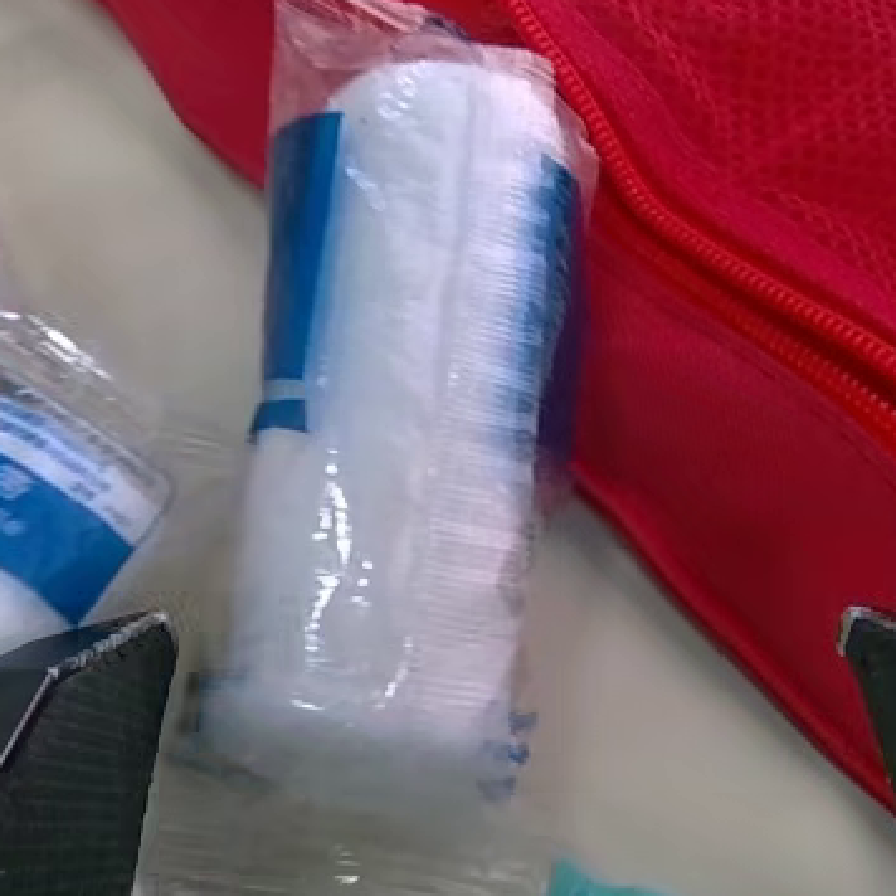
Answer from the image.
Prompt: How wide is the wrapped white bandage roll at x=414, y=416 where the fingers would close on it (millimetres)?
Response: 31

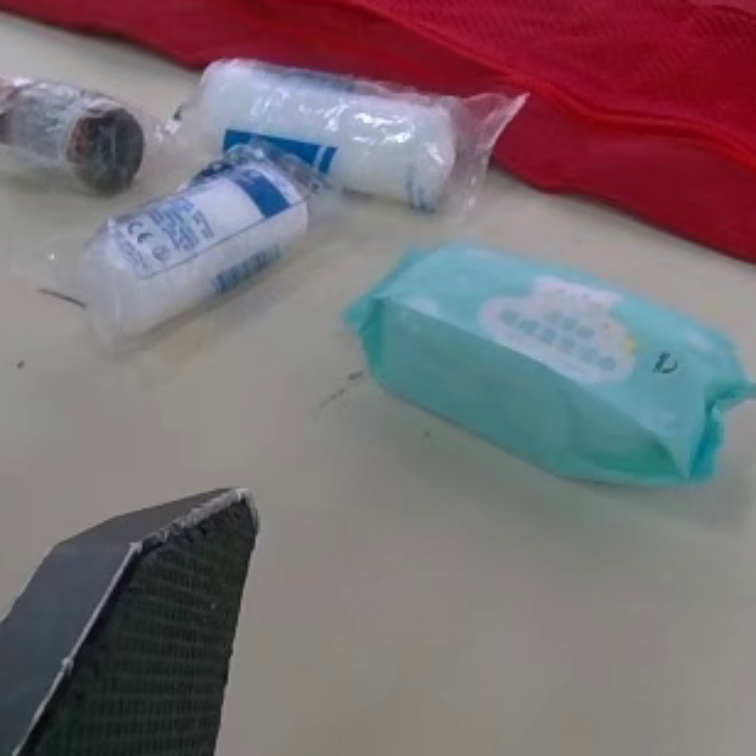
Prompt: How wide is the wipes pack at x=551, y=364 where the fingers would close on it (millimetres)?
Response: 50

